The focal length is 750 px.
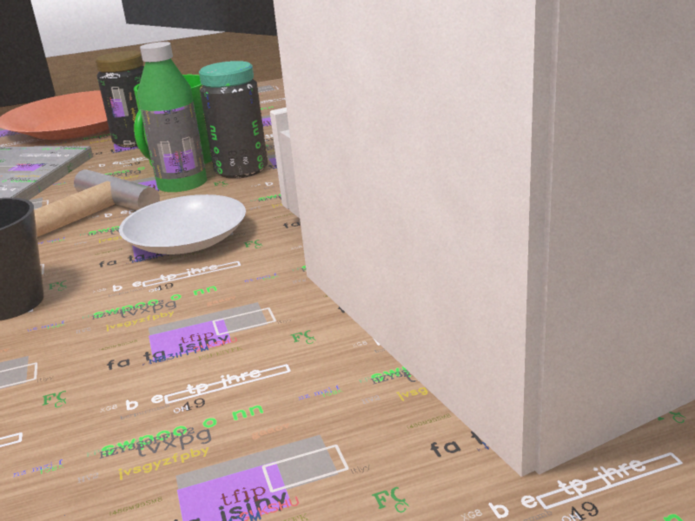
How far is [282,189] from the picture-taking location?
0.678 metres

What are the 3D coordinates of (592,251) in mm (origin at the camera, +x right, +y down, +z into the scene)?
(111, -4, 343)

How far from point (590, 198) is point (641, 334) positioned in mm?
96

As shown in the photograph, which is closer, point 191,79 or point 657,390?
point 657,390

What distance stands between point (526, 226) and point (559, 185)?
0.072 ft

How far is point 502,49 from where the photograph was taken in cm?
30.7

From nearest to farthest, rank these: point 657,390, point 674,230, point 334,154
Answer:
point 674,230 < point 657,390 < point 334,154

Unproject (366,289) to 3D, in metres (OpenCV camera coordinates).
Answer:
(0.012, 0.019, 0.503)

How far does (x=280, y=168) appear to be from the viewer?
669mm

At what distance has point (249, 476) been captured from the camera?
405 millimetres

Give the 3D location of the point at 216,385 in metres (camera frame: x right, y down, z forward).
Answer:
(-0.084, 0.080, 0.482)

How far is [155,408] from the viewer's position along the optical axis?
0.466 m

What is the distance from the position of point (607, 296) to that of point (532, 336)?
0.043 m

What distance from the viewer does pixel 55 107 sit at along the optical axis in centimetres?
111.2

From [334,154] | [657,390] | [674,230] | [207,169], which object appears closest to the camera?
[674,230]

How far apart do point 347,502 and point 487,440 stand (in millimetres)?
85

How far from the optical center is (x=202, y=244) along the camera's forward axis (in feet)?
2.088

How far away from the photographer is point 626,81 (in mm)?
314

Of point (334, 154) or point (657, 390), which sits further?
point (334, 154)

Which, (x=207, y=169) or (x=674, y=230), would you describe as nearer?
(x=674, y=230)

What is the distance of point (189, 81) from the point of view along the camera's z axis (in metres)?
0.892

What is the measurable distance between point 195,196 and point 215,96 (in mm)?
118

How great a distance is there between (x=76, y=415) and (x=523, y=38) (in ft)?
1.131
